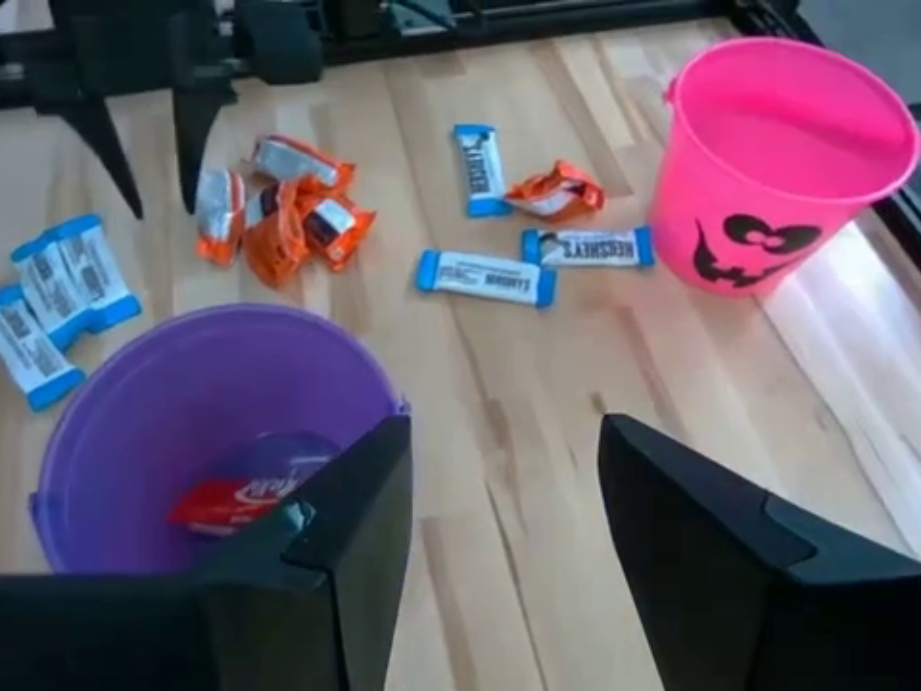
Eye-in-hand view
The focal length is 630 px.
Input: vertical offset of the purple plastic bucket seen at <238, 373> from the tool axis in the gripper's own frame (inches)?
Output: For the arm to point straight at the purple plastic bucket seen at <238, 373>, its up/down shift in gripper coordinates is 2.8 inches down.
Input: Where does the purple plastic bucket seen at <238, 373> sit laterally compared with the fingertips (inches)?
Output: 5.0 inches left to line up with the purple plastic bucket seen at <238, 373>.
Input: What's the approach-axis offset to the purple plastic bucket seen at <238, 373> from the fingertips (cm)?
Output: Around 19.8 centimeters to go.
